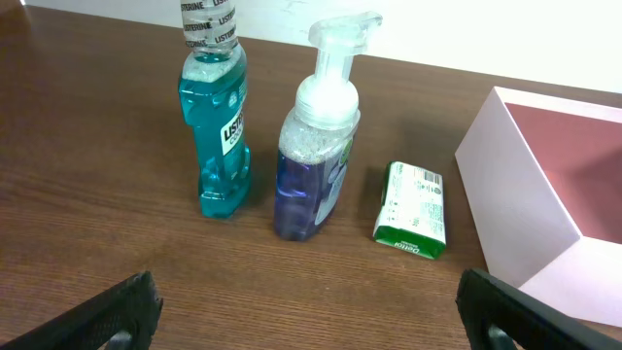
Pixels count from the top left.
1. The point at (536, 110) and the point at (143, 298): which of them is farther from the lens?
point at (536, 110)
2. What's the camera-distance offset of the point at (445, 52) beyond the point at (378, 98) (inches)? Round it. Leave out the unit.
4
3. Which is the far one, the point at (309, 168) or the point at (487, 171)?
point at (487, 171)
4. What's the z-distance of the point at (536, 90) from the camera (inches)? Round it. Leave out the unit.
22
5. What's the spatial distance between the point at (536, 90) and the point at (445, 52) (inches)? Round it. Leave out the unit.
7
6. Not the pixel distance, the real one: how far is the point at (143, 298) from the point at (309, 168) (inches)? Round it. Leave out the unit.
5
